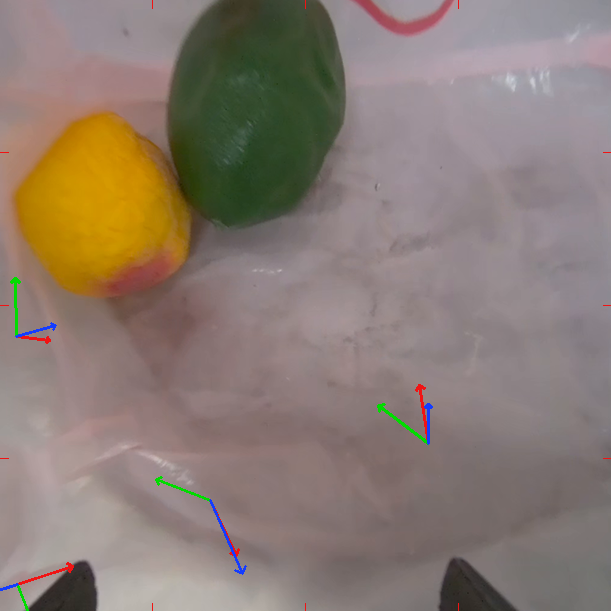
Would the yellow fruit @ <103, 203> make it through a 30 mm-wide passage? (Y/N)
N.
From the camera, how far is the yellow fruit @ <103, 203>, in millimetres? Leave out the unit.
139
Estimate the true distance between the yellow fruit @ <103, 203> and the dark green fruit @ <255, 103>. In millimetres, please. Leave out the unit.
61
